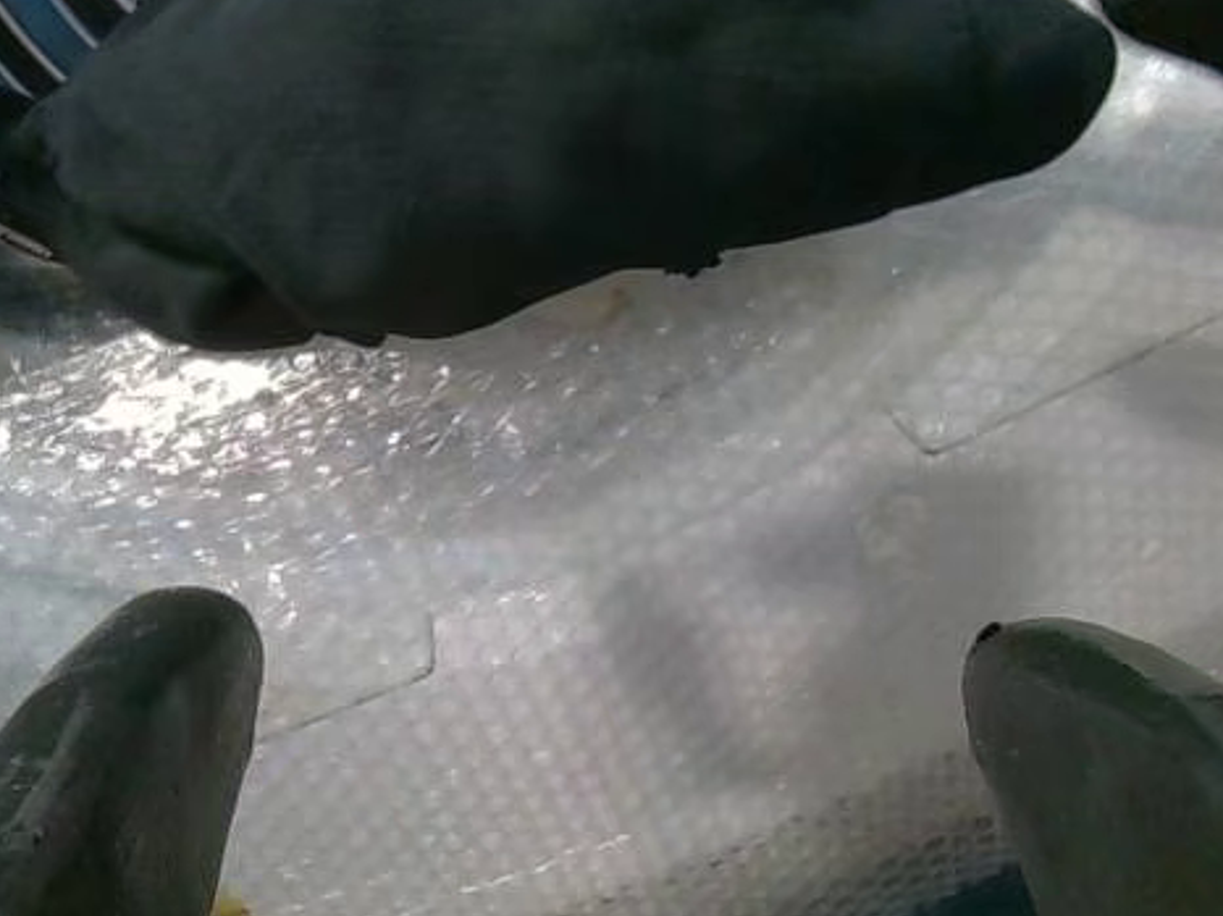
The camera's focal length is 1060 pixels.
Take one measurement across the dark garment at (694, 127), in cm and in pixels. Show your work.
Real span ~ 21.5 cm
Edges: (22, 127), (1082, 127)
Span in the image = 1082 - 22 = 1060 px
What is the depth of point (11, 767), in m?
0.067
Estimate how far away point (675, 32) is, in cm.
18.1
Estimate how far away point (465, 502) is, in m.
0.265
